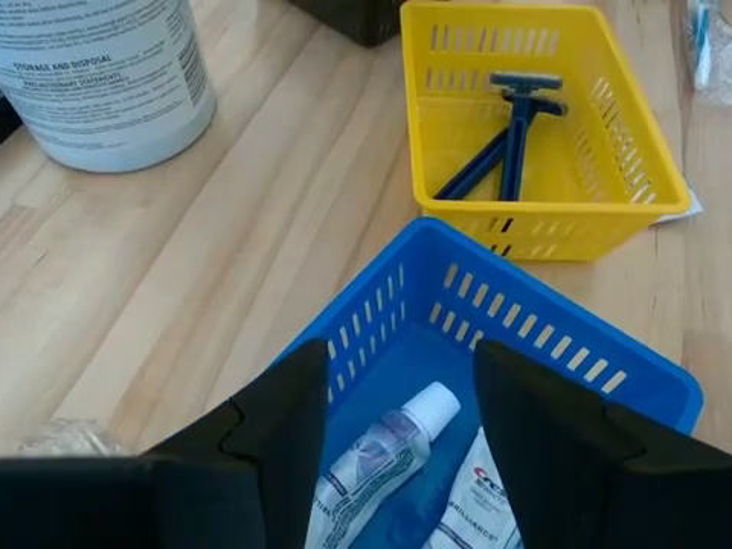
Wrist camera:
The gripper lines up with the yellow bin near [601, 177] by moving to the right.
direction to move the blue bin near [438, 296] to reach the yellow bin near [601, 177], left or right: right
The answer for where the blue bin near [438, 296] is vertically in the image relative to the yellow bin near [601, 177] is down.
